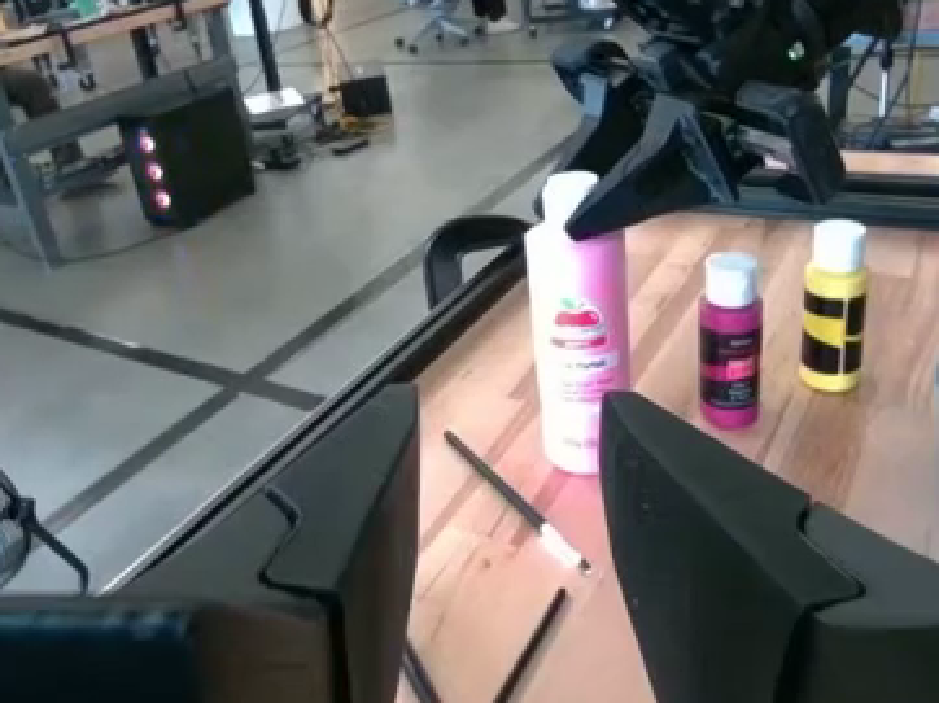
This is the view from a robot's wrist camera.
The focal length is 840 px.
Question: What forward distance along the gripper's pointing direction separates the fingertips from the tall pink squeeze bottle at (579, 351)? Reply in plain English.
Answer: The approach-axis offset between the TCP and the tall pink squeeze bottle at (579, 351) is 0.294 metres.

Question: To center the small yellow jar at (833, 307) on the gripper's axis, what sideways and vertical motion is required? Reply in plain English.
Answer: To line the gripper up with the small yellow jar at (833, 307) in its own frame, it should move 0.213 metres right and 0.112 metres down.

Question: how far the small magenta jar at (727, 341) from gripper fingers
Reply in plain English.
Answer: The separation between the fingertips and the small magenta jar at (727, 341) measures 0.376 metres.

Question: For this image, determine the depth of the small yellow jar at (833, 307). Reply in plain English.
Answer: The small yellow jar at (833, 307) appears at a camera distance of 0.472 metres.

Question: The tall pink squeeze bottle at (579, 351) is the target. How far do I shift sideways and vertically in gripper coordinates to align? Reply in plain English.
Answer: To center the tall pink squeeze bottle at (579, 351) on the tool axis, the gripper moves 0.061 metres right and 0.117 metres down.

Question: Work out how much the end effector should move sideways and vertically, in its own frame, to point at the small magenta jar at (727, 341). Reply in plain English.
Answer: The sideways and vertical offset from the gripper's axis to the small magenta jar at (727, 341) is 0.147 metres right and 0.123 metres down.

